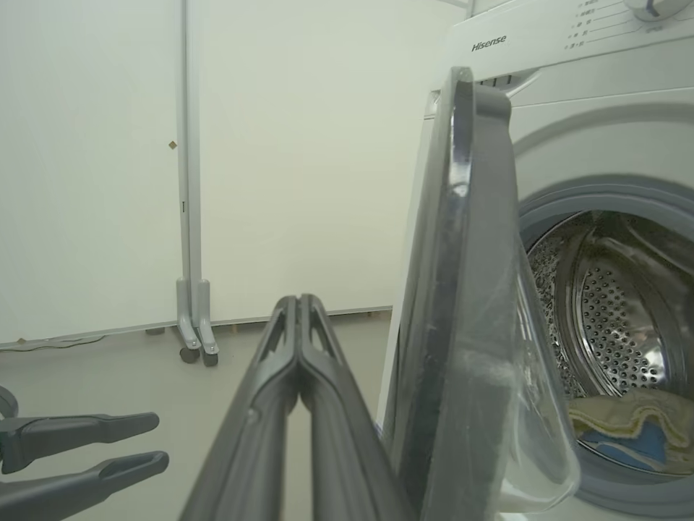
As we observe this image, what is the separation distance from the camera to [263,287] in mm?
1303

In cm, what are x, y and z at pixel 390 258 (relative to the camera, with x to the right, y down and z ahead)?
(18.1, -0.8, 156.0)

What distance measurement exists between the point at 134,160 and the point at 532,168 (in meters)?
1.043

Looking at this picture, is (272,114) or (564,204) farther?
(272,114)

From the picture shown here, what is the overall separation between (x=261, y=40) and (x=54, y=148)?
2.252 ft

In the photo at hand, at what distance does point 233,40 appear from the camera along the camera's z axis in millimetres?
1029

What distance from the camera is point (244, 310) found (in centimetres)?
129.0

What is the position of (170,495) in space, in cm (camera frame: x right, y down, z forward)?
(-34.0, 45.6, 64.7)

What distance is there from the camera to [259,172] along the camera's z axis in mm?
1180

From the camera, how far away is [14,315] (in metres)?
0.943

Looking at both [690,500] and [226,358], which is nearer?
[690,500]

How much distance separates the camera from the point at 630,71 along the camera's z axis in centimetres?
31.7

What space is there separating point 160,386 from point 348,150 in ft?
3.269

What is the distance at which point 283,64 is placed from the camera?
111.8 centimetres

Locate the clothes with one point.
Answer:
(628, 424)

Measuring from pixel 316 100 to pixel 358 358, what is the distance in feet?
2.931

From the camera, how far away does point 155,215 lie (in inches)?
42.23
